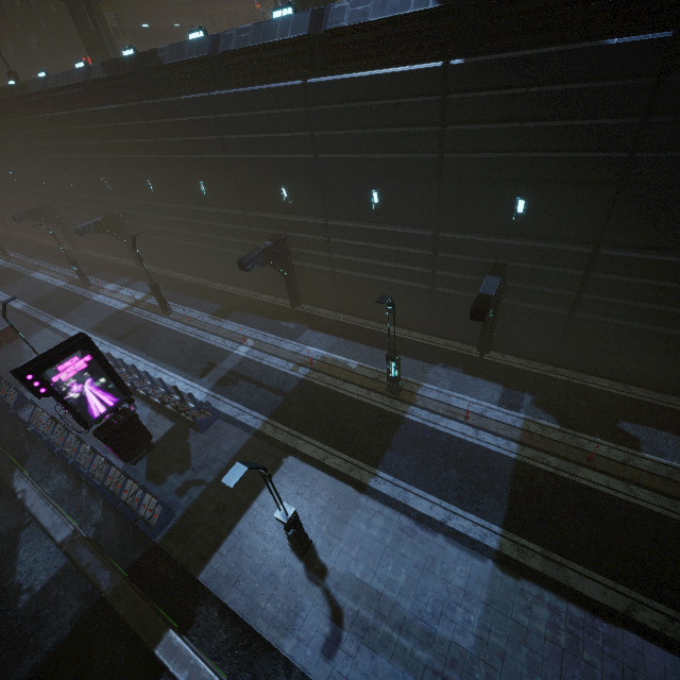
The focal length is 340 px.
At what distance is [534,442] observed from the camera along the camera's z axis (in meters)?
13.3

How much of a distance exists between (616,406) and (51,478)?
82.5ft

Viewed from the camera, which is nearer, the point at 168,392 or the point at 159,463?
the point at 159,463

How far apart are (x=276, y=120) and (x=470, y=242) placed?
10622 millimetres

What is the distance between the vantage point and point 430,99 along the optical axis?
12.3 meters

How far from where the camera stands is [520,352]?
16.8 meters

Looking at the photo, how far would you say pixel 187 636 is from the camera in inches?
424

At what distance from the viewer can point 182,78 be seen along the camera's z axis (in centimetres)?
1781

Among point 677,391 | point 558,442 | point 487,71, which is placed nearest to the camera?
point 487,71

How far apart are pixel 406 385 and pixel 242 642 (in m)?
11.1

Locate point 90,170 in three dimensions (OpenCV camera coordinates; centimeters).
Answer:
(-1996, -1357, 2723)

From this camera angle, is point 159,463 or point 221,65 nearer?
point 159,463

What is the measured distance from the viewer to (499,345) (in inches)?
679

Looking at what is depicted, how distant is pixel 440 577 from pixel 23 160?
45805 millimetres

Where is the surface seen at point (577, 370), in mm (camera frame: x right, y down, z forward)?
(11060, 1410, 15836)

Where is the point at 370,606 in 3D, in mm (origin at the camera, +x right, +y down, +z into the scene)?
(888, 7804, 9969)

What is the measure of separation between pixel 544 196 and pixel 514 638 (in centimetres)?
1395

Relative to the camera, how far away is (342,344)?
19297 mm

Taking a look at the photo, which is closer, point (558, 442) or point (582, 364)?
point (558, 442)

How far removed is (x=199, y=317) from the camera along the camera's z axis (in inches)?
922

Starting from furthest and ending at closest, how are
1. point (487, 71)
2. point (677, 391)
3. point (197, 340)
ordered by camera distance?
point (197, 340), point (677, 391), point (487, 71)

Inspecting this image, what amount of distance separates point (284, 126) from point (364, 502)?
54.7 ft

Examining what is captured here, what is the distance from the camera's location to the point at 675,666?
833cm
